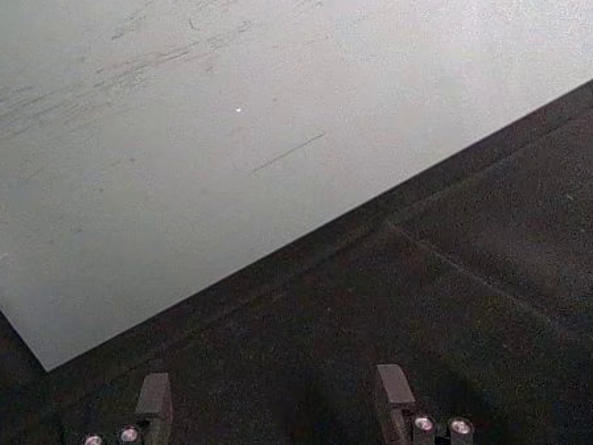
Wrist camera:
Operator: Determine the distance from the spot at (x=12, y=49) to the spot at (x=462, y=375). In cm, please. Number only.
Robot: 57.1
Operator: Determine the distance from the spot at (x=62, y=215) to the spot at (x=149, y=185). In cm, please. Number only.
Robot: 12.0
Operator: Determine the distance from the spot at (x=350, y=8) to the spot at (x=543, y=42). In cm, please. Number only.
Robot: 37.7
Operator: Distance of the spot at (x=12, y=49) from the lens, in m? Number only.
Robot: 0.564
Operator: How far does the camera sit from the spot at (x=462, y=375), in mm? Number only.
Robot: 308
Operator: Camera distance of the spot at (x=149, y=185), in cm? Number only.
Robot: 69.3
